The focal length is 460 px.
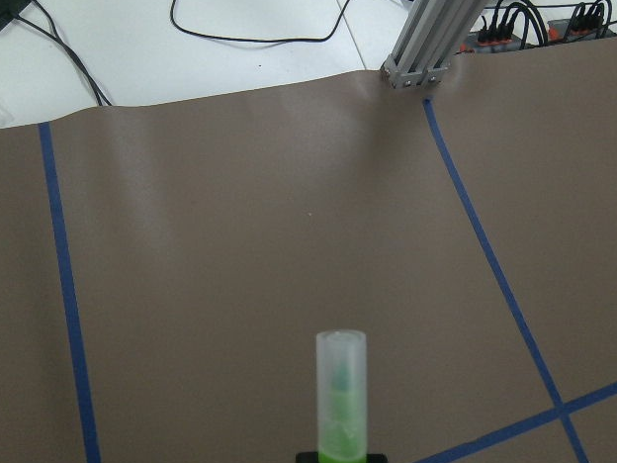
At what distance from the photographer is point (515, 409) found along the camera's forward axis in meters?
0.423

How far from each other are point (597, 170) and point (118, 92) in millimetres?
598

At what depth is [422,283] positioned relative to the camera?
0.452 meters

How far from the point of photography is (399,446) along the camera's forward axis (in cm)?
39.5

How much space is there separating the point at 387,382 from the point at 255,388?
118 mm

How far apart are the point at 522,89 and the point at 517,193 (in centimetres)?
14.6

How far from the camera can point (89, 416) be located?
1.202 ft

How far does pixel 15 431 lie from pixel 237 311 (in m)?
0.194

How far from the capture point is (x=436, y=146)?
1.678ft

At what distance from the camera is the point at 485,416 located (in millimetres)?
416

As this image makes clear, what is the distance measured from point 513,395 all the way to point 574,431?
6.6 centimetres

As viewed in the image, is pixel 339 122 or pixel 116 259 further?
pixel 339 122

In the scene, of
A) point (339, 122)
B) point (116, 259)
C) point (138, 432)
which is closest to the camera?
point (138, 432)

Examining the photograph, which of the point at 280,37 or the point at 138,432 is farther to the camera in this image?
the point at 280,37

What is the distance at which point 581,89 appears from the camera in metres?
0.578

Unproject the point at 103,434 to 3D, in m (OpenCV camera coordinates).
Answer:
(-0.163, 0.162, 0.363)

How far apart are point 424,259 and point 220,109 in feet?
0.863

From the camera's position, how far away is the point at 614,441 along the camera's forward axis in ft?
1.399

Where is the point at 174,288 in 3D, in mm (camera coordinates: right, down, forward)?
(-120, 51, 412)

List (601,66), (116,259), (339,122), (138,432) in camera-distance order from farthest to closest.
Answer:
(601,66) > (339,122) > (116,259) > (138,432)

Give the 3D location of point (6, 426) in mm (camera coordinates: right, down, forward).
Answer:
(-235, 152, 355)

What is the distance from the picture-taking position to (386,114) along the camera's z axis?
0.515 meters

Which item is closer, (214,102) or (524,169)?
(214,102)
